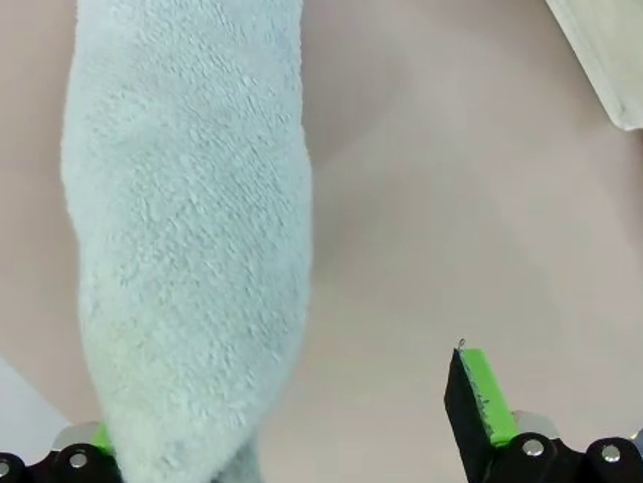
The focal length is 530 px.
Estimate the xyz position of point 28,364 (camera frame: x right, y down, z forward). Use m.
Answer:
(-0.187, 0.081, 0.296)

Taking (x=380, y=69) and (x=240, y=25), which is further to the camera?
(x=380, y=69)

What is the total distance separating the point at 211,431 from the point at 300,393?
0.23 meters

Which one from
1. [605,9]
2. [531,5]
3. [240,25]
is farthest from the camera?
[531,5]

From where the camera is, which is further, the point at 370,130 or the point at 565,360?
the point at 565,360

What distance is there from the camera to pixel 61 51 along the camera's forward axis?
0.739ft

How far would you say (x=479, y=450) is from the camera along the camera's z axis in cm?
11.0

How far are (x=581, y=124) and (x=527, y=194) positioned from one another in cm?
5.1

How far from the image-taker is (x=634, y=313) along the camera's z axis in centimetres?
32.5

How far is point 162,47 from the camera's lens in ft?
0.44

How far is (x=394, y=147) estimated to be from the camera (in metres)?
0.26

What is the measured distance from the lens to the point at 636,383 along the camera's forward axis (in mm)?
355

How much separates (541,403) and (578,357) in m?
0.04

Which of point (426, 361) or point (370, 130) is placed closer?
point (370, 130)

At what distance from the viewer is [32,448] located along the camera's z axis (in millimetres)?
327

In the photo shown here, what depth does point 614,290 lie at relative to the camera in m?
0.31

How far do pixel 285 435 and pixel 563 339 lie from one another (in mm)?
196

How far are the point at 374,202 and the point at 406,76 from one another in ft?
0.22

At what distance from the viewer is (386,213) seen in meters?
0.28

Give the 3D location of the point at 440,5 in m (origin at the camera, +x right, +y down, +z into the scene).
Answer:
(0.059, -0.114, 0.235)

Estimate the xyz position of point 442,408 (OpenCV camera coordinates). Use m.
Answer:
(0.082, 0.112, 0.337)

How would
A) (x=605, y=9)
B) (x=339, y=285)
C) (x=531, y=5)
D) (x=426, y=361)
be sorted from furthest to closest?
(x=426, y=361)
(x=339, y=285)
(x=531, y=5)
(x=605, y=9)

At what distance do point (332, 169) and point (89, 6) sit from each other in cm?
14.9
